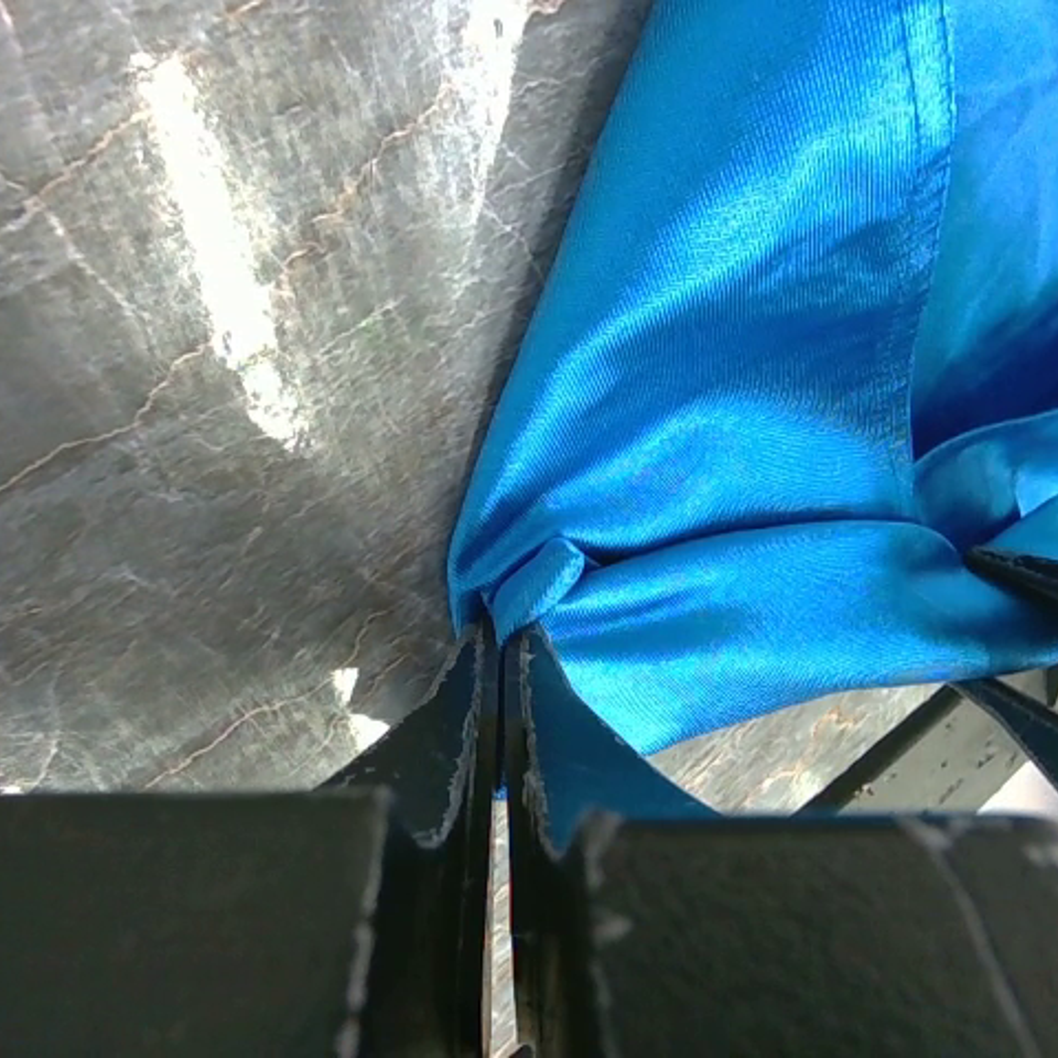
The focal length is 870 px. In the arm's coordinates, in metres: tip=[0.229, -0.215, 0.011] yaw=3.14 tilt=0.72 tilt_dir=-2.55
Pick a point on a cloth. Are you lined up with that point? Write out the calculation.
Cloth: at (876, 285)
Going straight down, the gripper lands at: (483, 623)
Gap right in the picture ≈ 0.086 m
Gap up in the picture ≈ 0.049 m
Picture right, in the arm's axes = (cos(yaw), sin(yaw)) = (cos(3.14), sin(3.14)) = (-1.000, 0.002)
Picture up, in the arm's axes = (-sin(yaw), cos(yaw)) = (-0.002, -1.000)
Move = gap right × picture right + gap up × picture up = 0.086 × (-1.000, 0.002) + 0.049 × (-0.002, -1.000) = (-0.086, -0.049) m
New position = tip + move = (0.229, -0.215) + (-0.086, -0.049) = (0.143, -0.264) m
Distance to move = √((-0.086)² + (-0.049)²) = 0.099 m
Lined up (within 0.02 m)? 0.099 ≥ 0.02, so no
